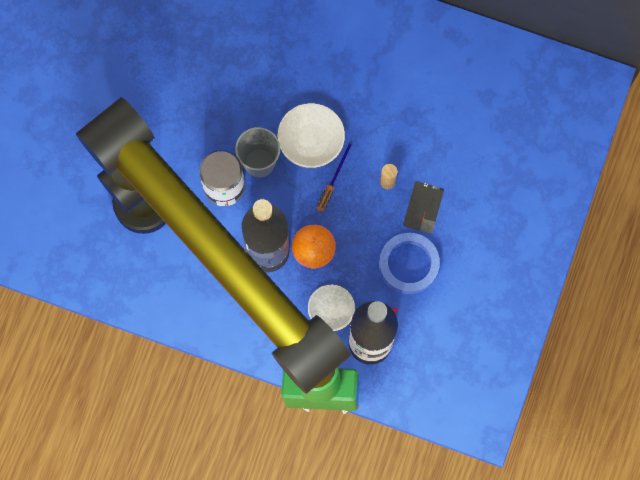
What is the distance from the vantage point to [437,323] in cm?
266.6

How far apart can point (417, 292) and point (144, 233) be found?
491 mm

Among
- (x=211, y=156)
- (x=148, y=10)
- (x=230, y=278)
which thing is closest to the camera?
(x=230, y=278)

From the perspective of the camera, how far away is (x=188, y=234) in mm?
2265

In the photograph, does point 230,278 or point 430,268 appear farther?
point 430,268

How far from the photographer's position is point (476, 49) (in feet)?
9.13

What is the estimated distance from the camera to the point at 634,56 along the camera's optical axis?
274.2 centimetres

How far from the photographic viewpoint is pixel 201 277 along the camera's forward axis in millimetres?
2682

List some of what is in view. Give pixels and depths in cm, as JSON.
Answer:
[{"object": "can", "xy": [222, 177], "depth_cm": 261.0}, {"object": "cylinder", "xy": [388, 176], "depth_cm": 265.5}]

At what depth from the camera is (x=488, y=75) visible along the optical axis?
2771 millimetres

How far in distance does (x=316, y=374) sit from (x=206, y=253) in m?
0.24

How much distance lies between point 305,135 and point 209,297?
1.113 feet

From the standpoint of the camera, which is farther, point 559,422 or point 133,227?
point 559,422

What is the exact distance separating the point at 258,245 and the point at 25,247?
461 mm

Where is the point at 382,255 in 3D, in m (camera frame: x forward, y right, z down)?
(2.668, 0.109, 0.027)

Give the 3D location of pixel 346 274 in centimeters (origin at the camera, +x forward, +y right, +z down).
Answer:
(268.5, 4.7, 6.1)

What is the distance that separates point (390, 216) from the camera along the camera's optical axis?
2709 mm

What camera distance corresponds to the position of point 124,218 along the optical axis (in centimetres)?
267.0
